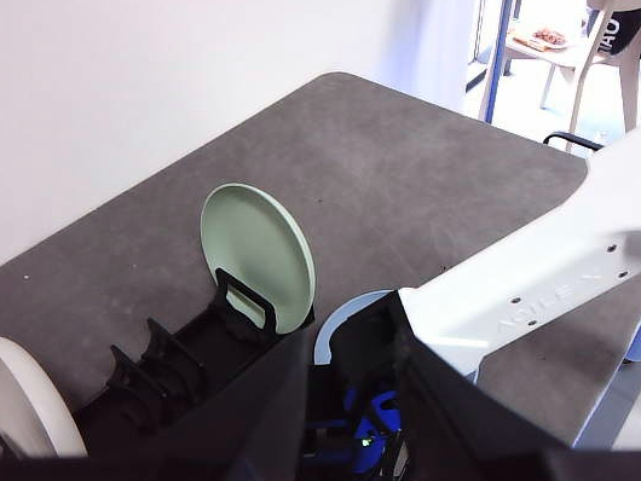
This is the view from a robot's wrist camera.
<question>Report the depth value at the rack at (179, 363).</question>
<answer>27 inches</answer>
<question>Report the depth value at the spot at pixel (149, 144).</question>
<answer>38 inches</answer>
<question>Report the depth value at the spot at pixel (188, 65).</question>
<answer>37 inches</answer>
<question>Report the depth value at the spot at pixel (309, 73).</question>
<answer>47 inches</answer>
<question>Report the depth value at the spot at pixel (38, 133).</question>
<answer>32 inches</answer>
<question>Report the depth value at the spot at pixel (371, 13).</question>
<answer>50 inches</answer>
